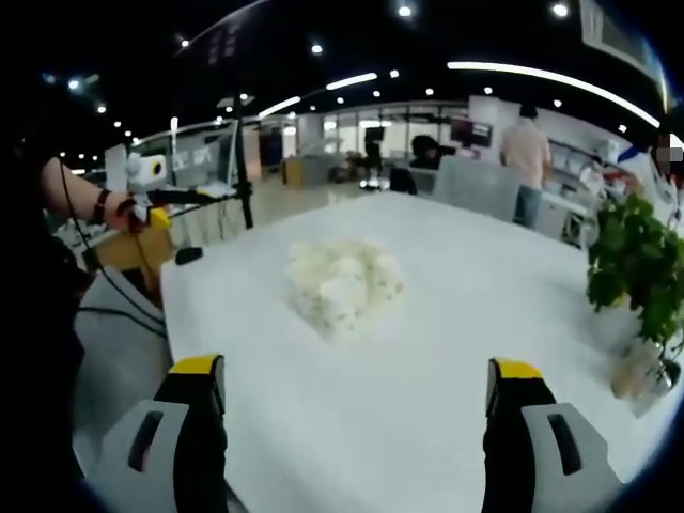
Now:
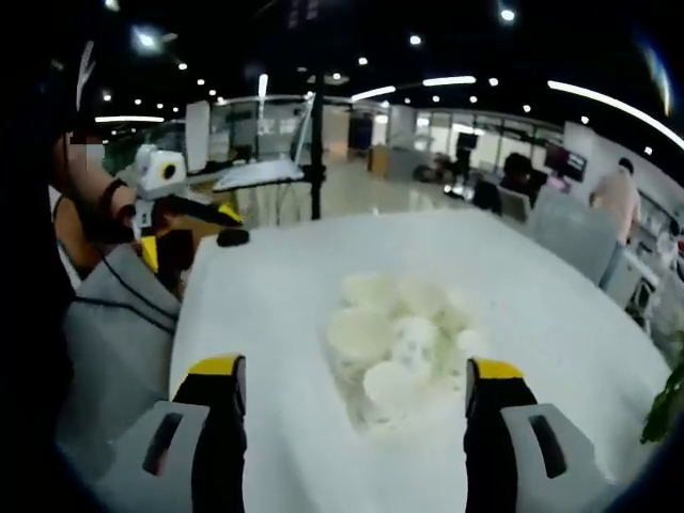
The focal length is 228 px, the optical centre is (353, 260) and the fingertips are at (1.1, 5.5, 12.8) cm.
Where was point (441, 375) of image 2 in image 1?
[374, 288]
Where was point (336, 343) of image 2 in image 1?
[294, 281]
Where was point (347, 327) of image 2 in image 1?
[300, 272]
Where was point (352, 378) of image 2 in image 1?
[313, 308]
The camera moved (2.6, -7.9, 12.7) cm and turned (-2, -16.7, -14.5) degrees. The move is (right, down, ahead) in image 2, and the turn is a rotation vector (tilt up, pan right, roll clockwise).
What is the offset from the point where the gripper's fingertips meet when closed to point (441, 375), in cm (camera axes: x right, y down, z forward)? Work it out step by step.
In image 1: (374, 288)
Lens distortion: too large to triangulate
Depth ≈ 23.9 cm
Right of the camera ≈ 10.8 cm
Down from the camera ≈ 14.2 cm
From the fingertips = (right, down, depth) − fingertips = (10.8, 14.2, 23.9) − (1.1, 5.5, 12.8) = (9.7, 8.7, 11.1) cm
Would closing now pinch that exact spot? no
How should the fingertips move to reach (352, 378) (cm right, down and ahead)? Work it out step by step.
In image 1: (313, 308)
Lens distortion: too large to triangulate
Depth ≈ 24.6 cm
Right of the camera ≈ -0.2 cm
Down from the camera ≈ 14.2 cm
From the fingertips = (right, down, depth) − fingertips = (-0.2, 14.2, 24.6) − (1.1, 5.5, 12.8) = (-1.3, 8.7, 11.8) cm
Would closing now pinch that exact spot? no
